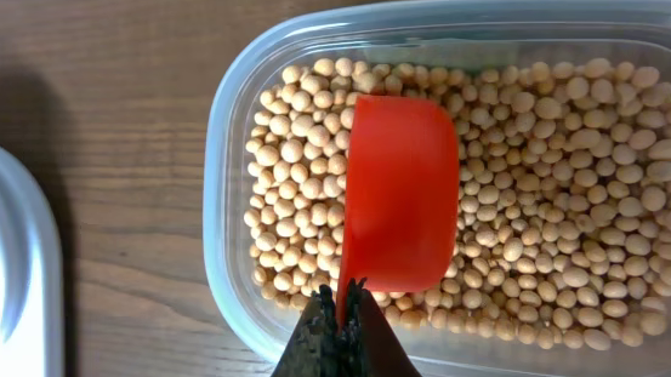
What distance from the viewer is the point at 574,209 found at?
124 millimetres

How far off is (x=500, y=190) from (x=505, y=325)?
44mm

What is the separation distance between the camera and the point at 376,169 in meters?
0.102

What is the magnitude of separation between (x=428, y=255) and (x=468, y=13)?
0.069 metres

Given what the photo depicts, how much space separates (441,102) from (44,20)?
24.8cm

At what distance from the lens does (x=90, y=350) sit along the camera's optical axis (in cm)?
23.5

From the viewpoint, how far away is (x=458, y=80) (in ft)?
0.433

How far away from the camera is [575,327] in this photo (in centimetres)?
12.5

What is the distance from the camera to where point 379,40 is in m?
0.124

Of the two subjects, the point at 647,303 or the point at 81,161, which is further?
the point at 81,161

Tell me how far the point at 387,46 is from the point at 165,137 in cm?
14.5

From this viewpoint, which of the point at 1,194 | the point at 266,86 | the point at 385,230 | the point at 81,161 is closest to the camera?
the point at 385,230

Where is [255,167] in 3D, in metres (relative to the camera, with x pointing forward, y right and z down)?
(0.138, -0.028, -0.007)

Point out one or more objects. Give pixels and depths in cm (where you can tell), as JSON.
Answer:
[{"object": "red scoop", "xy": [399, 192], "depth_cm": 10.1}, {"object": "clear tub", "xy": [229, 101]}, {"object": "beans", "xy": [552, 210], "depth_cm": 12.6}]

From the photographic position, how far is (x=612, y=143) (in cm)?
12.1

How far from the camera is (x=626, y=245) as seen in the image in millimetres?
121

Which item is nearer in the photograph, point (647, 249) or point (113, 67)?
point (647, 249)

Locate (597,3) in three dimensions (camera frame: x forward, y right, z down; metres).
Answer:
(0.104, 0.069, -0.049)
